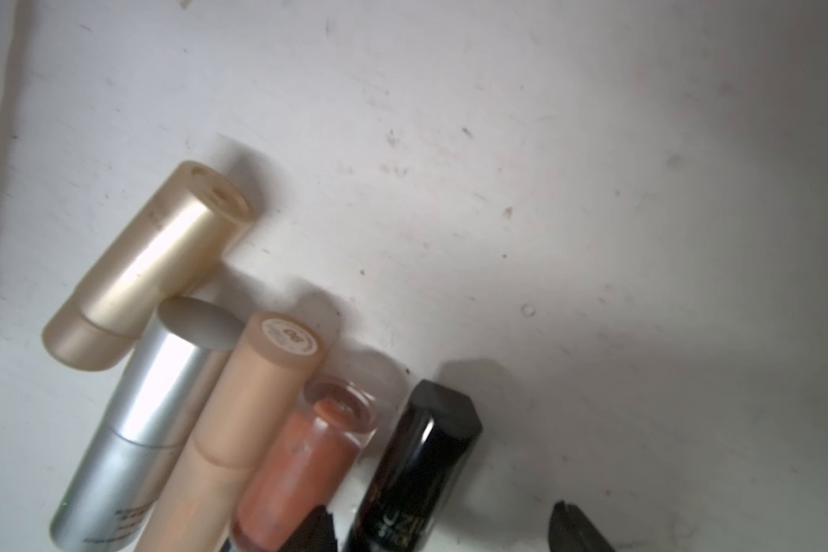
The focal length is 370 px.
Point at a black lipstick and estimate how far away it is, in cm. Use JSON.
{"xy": [438, 426], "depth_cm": 8.4}
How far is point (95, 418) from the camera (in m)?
0.12
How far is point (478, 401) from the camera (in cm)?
10.3
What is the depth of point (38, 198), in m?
0.12
